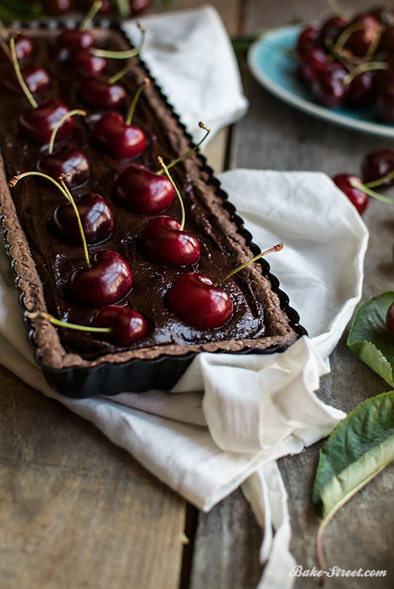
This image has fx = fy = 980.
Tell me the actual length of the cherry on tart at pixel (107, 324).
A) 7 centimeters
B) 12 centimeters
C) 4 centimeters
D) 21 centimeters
C
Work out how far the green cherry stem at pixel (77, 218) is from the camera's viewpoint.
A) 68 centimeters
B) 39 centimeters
B
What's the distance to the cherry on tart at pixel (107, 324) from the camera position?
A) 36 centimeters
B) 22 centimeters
A
